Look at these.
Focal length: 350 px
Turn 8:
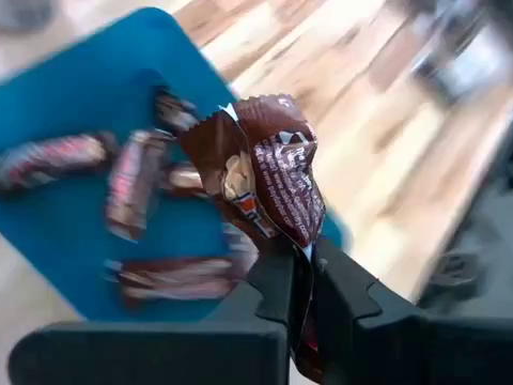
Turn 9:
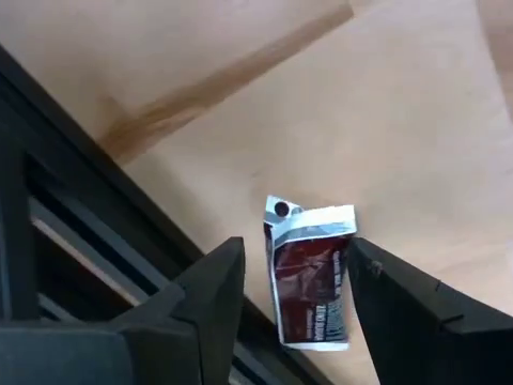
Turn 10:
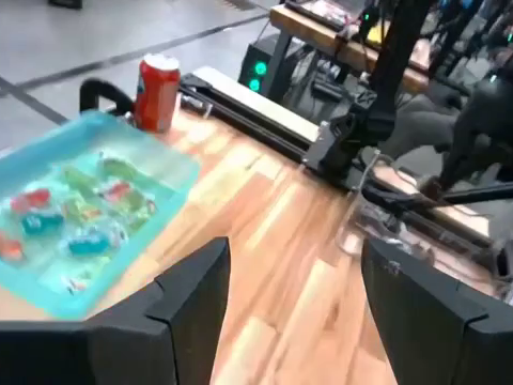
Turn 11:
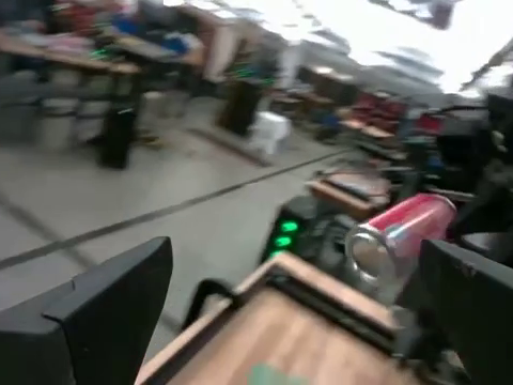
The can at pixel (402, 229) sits 0.294 metres from the camera.
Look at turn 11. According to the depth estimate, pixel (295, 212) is 2.303 metres from the camera.
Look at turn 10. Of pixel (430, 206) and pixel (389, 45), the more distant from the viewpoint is pixel (430, 206).
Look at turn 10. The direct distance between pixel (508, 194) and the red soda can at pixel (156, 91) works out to 0.604 metres.
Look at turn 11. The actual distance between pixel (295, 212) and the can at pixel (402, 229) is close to 2.017 metres.
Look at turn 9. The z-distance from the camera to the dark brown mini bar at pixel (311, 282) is 0.118 metres.
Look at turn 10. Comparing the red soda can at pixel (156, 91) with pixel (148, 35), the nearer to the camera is the red soda can at pixel (156, 91).
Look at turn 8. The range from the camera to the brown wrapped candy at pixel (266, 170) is 0.092 metres.
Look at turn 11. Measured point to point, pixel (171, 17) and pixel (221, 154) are 1.934 metres apart.
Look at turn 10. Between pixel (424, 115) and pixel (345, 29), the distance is 0.568 metres.
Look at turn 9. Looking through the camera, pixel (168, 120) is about 0.102 metres away.
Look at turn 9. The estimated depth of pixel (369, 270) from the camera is 0.086 metres.
